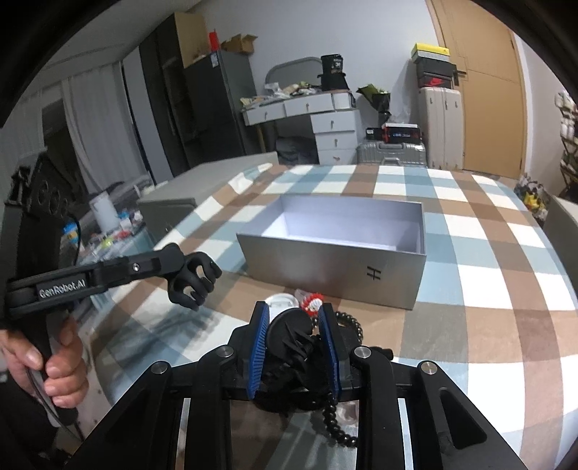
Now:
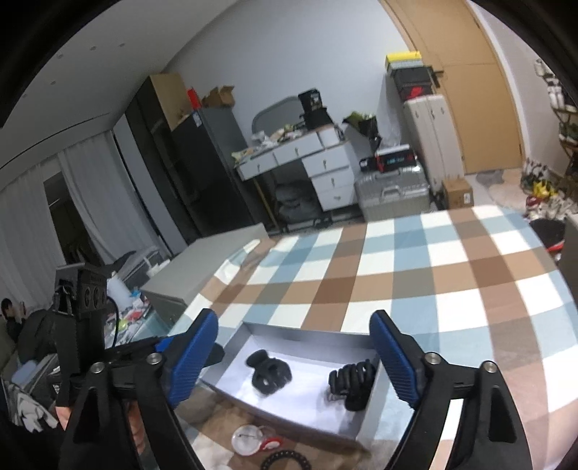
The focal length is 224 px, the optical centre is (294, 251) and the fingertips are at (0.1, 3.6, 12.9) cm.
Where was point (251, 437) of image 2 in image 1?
[285, 304]
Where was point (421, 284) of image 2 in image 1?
[430, 206]
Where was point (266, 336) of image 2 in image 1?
[298, 214]
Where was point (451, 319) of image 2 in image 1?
[457, 229]
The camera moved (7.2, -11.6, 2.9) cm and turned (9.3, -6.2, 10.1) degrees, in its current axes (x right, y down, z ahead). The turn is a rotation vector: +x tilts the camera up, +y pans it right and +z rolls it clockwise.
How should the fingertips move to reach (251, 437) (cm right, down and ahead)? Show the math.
Same point in image 1: (285, 304)
Lens distortion: too large to triangulate
Estimated depth ≈ 17.7 cm
Right of the camera ≈ -4.7 cm
Down from the camera ≈ 20.4 cm
From the fingertips = (right, down, depth) - fingertips = (-4.7, 20.4, 17.7) - (0.1, 3.6, 12.9) = (-4.8, 16.8, 4.8) cm
Between the fingers? no
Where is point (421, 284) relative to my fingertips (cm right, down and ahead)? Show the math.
Same point in image 1: (430, 206)
Lens distortion: too large to triangulate
Estimated depth ≈ 28.2 cm
Right of the camera ≈ 18.2 cm
Down from the camera ≈ 4.8 cm
From the fingertips = (right, down, depth) - fingertips = (18.2, 4.8, 28.2) - (0.1, 3.6, 12.9) = (18.1, 1.2, 15.3) cm
Between the fingers? no
